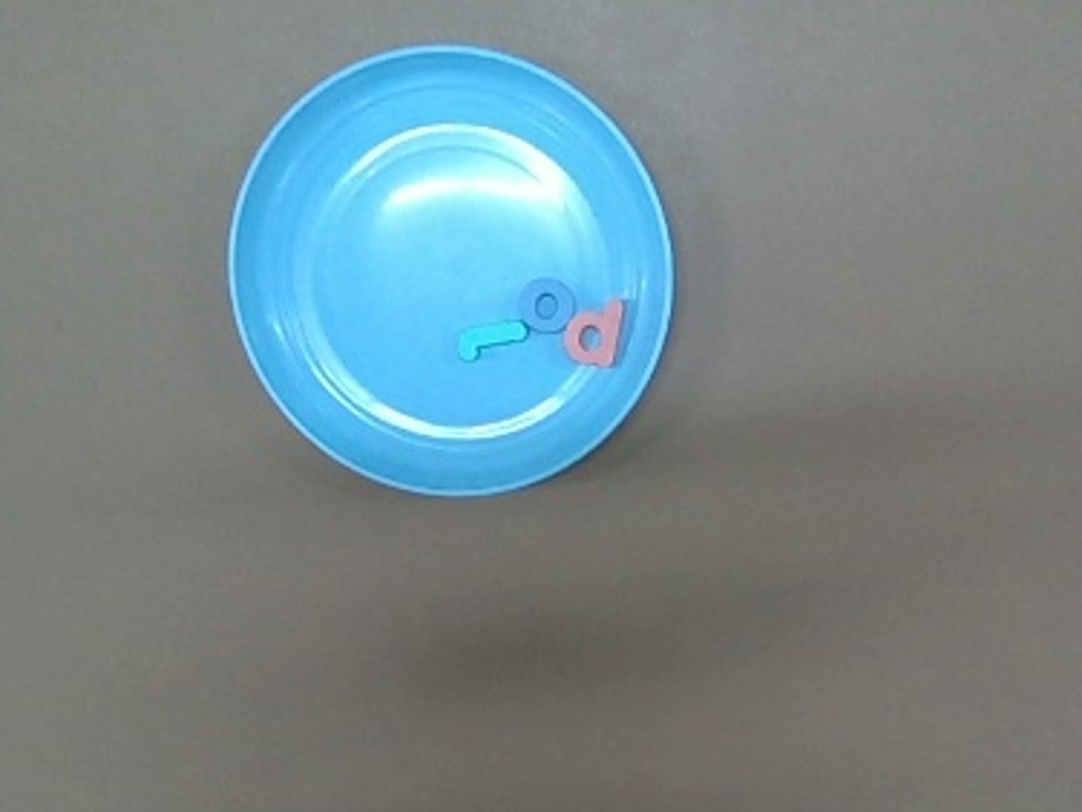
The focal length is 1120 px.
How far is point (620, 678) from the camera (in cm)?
57.4
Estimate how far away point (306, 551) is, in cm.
55.4
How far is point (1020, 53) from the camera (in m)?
0.504
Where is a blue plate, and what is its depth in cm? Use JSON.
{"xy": [453, 254], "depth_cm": 51.6}
